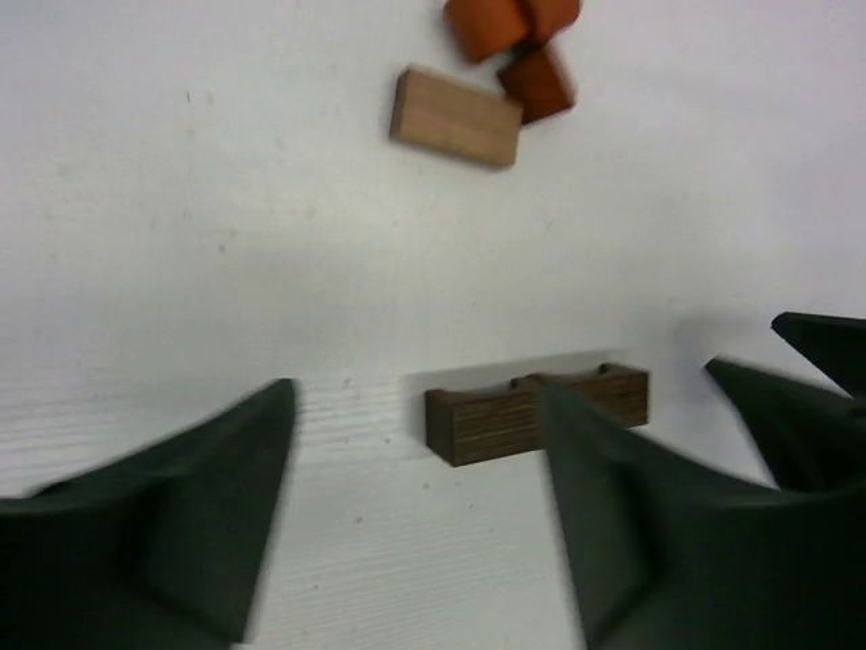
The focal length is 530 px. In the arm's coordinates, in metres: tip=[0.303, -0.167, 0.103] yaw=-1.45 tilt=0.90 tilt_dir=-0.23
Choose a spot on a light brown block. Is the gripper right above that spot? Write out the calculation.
Light brown block: pixel (443, 115)
Going straight down, the gripper lands at: (330, 379)
Error right in the picture ≈ 0.045 m
Error up in the picture ≈ 0.119 m
Picture right, in the arm's axes = (cos(yaw), sin(yaw)) = (cos(-1.45), sin(-1.45)) = (0.121, -0.993)
Picture up, in the arm's axes = (-sin(yaw), cos(yaw)) = (0.993, 0.121)
Move = error right × picture right + error up × picture up = 0.045 × (0.121, -0.993) + 0.119 × (0.993, 0.121) = (0.124, -0.030) m
Target = tip + move = (0.303, -0.167) + (0.124, -0.030) = (0.427, -0.197) m
Length of the move = √(0.124² + (-0.030)²) = 0.128 m
Lined up (within 0.02 m)? 0.128 ≥ 0.02, so no
